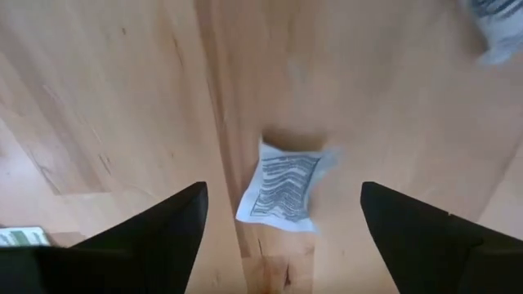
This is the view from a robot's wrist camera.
(1) What about the single squarish white sachet located at 281,187, within 50 millimeters of the jaw tips? (yes/no)
Solution: Yes
